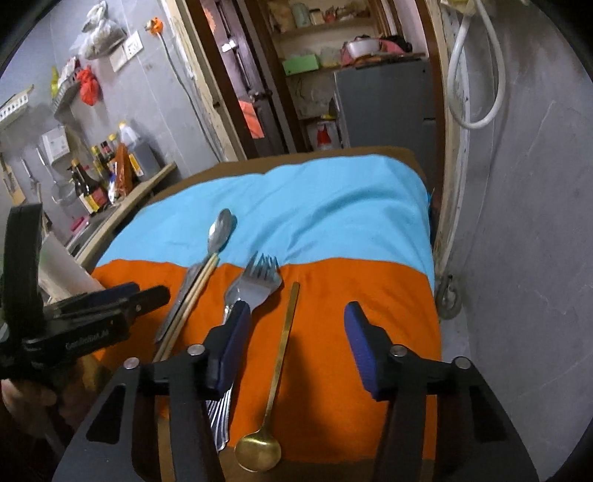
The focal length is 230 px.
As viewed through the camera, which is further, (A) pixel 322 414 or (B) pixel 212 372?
(A) pixel 322 414

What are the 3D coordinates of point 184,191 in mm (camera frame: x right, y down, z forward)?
(-184, -93, 342)

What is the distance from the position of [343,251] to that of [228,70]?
54.97 inches

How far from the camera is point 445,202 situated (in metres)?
0.664

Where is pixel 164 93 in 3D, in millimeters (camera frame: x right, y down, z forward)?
(-424, -503, 524)

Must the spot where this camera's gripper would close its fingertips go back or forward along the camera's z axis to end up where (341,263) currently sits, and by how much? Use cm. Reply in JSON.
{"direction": "forward", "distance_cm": 5.7}

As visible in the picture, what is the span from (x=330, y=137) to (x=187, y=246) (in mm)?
1445

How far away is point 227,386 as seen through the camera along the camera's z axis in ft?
0.234

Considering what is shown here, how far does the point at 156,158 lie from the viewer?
0.715 meters

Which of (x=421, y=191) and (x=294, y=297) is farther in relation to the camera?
(x=421, y=191)

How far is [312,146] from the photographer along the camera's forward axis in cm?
185.2

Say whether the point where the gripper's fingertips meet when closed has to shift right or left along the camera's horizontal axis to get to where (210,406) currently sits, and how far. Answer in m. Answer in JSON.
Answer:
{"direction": "left", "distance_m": 0.058}

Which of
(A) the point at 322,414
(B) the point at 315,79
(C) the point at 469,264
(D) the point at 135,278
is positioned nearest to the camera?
(A) the point at 322,414

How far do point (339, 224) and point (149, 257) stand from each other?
0.826 feet

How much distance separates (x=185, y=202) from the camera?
1.038 feet

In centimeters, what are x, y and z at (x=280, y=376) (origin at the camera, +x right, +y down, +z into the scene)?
(-0.9, 8.5, 13.3)

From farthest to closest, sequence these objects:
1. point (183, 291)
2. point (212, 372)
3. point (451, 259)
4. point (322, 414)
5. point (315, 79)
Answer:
point (315, 79)
point (451, 259)
point (183, 291)
point (322, 414)
point (212, 372)

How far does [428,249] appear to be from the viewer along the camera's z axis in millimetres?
197

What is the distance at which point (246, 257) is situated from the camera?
0.221 meters

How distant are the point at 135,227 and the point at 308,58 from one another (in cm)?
163.2

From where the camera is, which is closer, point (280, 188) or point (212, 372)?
point (212, 372)

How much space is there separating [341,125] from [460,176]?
27.25 inches

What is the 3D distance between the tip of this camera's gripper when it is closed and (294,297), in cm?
4.7

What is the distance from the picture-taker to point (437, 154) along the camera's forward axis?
0.629 meters

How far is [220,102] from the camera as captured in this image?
1.919 ft

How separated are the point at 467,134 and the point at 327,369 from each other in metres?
0.694

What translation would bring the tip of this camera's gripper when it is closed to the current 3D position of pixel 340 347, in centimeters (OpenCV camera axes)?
(2.9, 2.9, 0.8)
